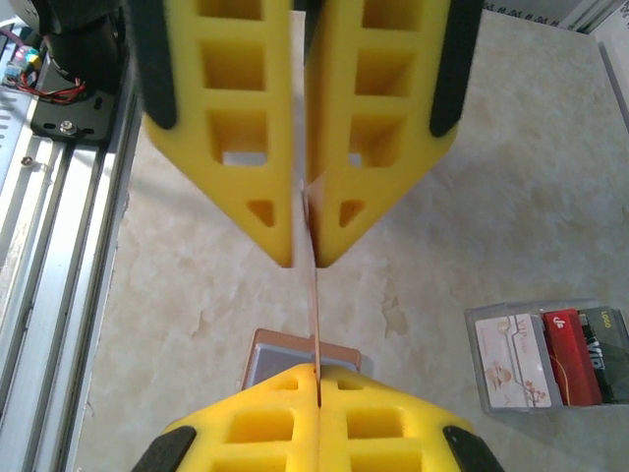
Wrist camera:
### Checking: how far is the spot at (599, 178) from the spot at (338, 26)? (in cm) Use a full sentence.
The spot at (599, 178) and the spot at (338, 26) sit about 63.5 cm from each other.

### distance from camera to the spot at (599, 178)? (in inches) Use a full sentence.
Relative to the camera, the spot at (599, 178) sits at a depth of 21.7 in.

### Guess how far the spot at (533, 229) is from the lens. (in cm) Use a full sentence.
In camera coordinates, the spot at (533, 229) has a depth of 48.8 cm.

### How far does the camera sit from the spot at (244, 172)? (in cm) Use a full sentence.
From where the picture was taken, the spot at (244, 172) is about 7.2 cm away.

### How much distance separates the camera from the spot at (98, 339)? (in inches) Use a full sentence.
The distance from the camera to the spot at (98, 339) is 13.0 in.

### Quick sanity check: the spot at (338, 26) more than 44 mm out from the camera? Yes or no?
Yes

